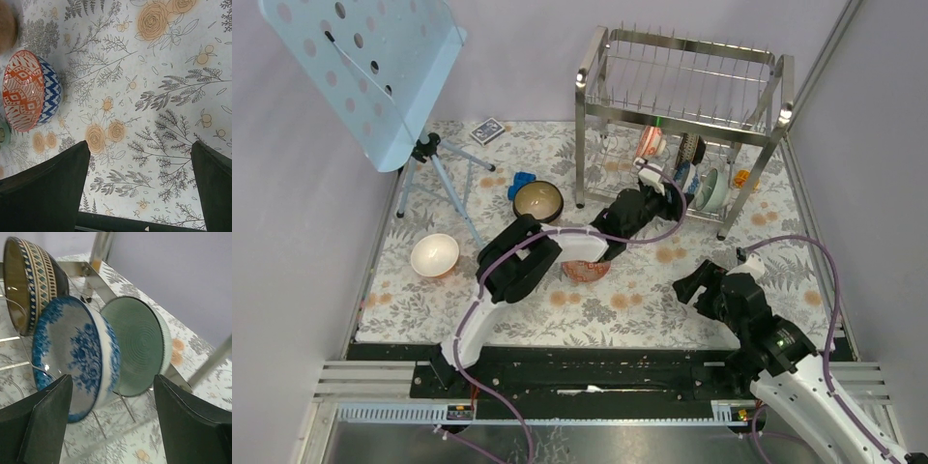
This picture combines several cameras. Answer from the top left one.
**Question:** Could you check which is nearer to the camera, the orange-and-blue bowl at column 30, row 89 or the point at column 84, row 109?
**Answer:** Out of the orange-and-blue bowl at column 30, row 89 and the point at column 84, row 109, closest to the camera is the point at column 84, row 109.

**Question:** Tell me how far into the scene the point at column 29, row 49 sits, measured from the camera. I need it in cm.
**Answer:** The camera sees the point at column 29, row 49 at a depth of 41.5 centimeters.

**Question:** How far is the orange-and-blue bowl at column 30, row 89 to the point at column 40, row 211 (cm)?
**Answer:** The estimated distance from the point at column 40, row 211 to the orange-and-blue bowl at column 30, row 89 is 32.6 centimeters.

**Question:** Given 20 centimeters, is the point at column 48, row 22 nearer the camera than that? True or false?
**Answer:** false

